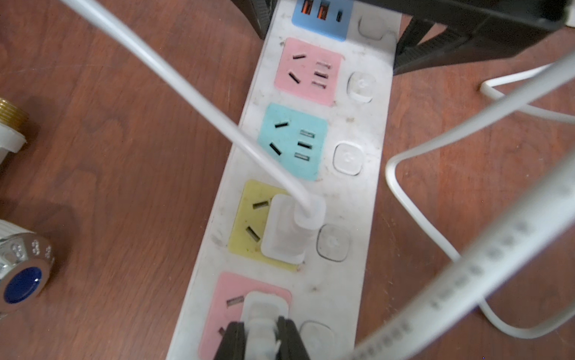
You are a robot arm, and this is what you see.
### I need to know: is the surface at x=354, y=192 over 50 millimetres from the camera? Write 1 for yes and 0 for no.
1

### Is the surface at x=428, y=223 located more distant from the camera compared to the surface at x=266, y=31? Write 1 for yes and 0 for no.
1

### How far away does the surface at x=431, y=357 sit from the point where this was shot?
144 millimetres

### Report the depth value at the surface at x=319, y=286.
106 millimetres

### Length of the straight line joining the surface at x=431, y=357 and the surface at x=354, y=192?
102 millimetres

